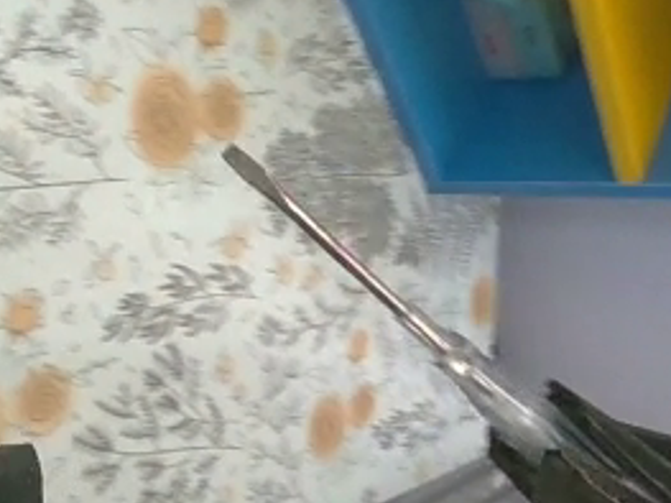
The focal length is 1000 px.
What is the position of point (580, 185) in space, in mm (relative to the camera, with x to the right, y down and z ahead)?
(146, -38, 612)

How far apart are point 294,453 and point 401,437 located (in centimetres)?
12.5

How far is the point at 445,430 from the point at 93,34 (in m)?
0.414

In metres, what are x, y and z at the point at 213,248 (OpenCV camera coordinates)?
(-0.061, 0.000, 0.496)

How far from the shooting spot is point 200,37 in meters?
0.483

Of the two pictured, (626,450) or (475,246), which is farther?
(475,246)

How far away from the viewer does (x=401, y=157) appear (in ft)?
2.122

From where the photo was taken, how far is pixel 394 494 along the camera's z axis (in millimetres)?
666

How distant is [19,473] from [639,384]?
2.343 ft

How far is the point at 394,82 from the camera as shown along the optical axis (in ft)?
2.033

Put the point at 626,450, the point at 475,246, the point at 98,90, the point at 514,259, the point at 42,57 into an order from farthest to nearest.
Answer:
1. the point at 514,259
2. the point at 475,246
3. the point at 98,90
4. the point at 42,57
5. the point at 626,450

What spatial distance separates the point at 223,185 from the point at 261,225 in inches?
1.49

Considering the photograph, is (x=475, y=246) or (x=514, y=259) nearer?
(x=475, y=246)

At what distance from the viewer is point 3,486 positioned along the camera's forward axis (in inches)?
5.03

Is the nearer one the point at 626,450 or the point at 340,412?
the point at 626,450

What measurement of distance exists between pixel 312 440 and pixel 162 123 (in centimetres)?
21.5

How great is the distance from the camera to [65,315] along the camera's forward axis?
0.417m

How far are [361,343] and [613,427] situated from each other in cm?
39.0

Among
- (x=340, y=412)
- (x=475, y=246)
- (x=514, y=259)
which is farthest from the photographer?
(x=514, y=259)

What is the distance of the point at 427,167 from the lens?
66.3 cm

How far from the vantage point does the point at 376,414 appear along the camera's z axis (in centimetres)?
64.0

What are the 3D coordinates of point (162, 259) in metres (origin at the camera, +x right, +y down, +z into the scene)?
(-0.081, 0.004, 0.466)

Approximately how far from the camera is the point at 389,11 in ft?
1.978
